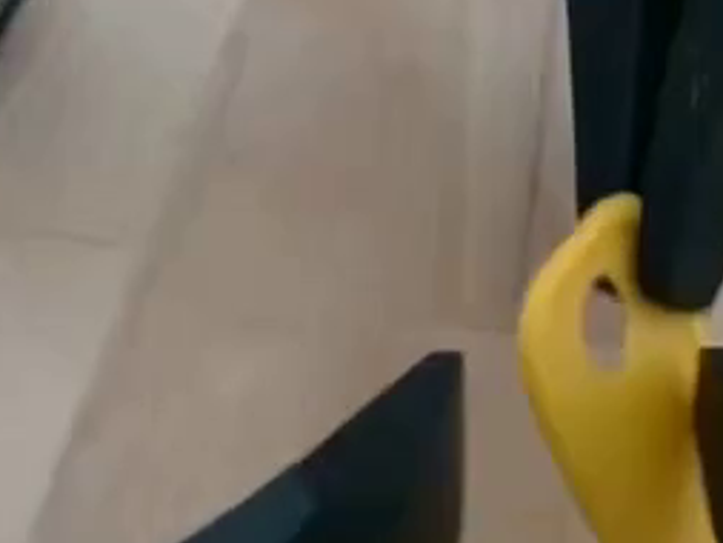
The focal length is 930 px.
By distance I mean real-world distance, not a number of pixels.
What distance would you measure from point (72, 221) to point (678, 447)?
11.7 centimetres

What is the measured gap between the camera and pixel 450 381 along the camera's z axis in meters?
0.096

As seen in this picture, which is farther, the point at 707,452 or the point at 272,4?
the point at 272,4

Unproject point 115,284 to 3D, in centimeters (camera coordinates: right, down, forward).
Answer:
(-4.2, 0.2, 16.8)

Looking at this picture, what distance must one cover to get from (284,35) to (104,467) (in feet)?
0.335

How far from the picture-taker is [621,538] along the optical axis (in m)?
0.099

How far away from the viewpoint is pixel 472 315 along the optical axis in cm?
16.5

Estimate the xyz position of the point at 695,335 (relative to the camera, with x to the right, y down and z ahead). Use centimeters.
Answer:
(4.1, 0.8, 10.9)

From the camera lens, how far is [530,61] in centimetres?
20.4

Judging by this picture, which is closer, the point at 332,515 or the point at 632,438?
the point at 332,515

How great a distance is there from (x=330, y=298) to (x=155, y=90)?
6.2 cm

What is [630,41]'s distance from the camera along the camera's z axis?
0.101 meters

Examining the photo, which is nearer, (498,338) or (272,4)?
(498,338)

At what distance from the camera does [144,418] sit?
0.154m

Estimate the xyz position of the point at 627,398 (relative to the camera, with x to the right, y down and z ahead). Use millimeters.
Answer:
(30, 14, 101)

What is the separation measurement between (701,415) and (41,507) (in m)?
0.098

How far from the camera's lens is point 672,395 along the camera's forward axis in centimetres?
10.5

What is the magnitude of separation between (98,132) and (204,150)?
0.82 inches

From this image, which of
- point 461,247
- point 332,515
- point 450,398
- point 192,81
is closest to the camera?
point 332,515

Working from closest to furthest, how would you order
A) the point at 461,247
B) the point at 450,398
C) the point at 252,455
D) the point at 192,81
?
the point at 450,398 → the point at 252,455 → the point at 461,247 → the point at 192,81

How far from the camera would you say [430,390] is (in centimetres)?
9.2

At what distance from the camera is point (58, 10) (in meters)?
0.209

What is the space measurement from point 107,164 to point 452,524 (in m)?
0.117
